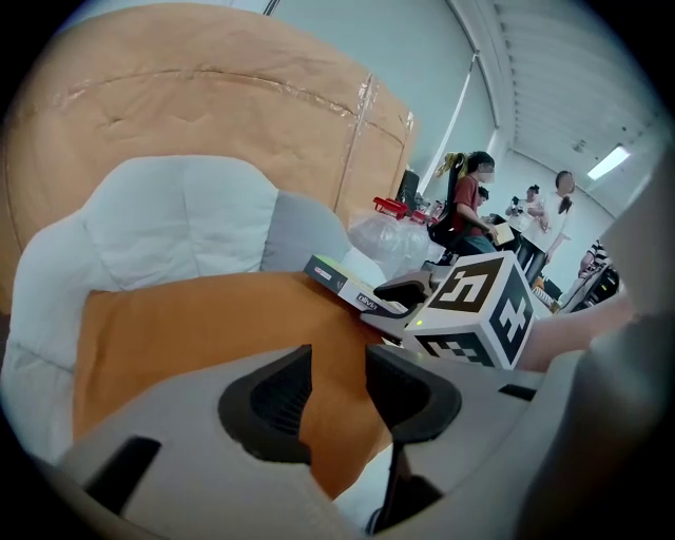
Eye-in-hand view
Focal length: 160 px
[request] Please determine how far apart the surface at (361, 199) and the surface at (408, 265) are.
[reply] approx. 38.7 centimeters
[request] Of the two, the surface at (359, 139) and the surface at (408, 265), which one is farther back?
[reply] the surface at (408, 265)
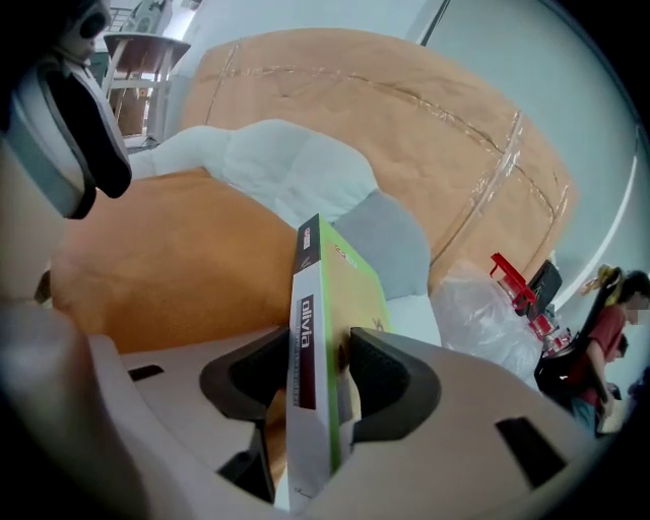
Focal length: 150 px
[request] Please determine how far apart the surface at (448, 198) and the surface at (429, 131) are.
[reply] approx. 19.9 centimeters
[request] Of the two, the surface at (390, 154) and the surface at (417, 241), which one is farther back?
[reply] the surface at (390, 154)
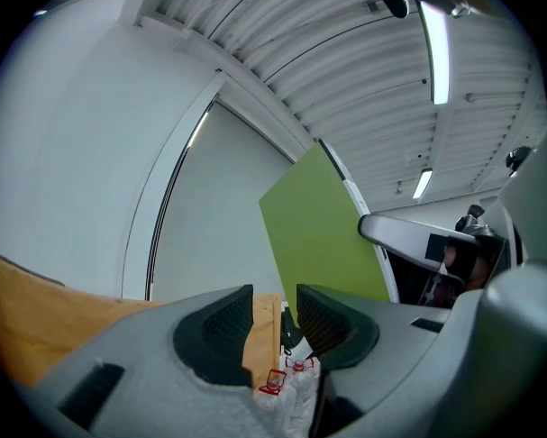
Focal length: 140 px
[request] Please determine how far apart the surface at (392, 235) and the surface at (270, 305) are.
[reply] approx. 95.9 centimeters
[request] Of the two, the surface at (353, 101) and the surface at (178, 223), which one is farther back?
[reply] the surface at (353, 101)
